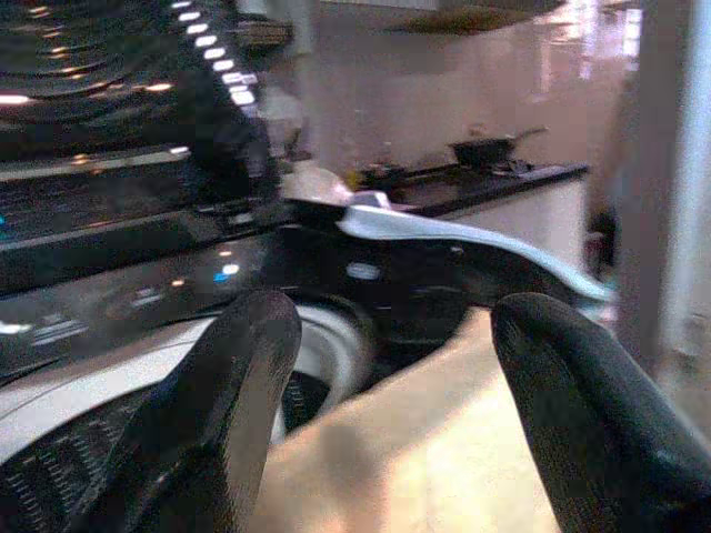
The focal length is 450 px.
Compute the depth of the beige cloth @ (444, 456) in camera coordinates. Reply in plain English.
The beige cloth @ (444, 456) sits 221 mm from the camera.
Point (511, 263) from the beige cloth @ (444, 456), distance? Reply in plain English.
distance from point (511, 263) to the beige cloth @ (444, 456) is roughly 192 mm
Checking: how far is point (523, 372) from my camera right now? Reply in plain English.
Point (523, 372) is at a depth of 89 mm.
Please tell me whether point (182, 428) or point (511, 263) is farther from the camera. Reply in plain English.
Looking at point (182, 428) and point (511, 263), the one further back is point (511, 263).
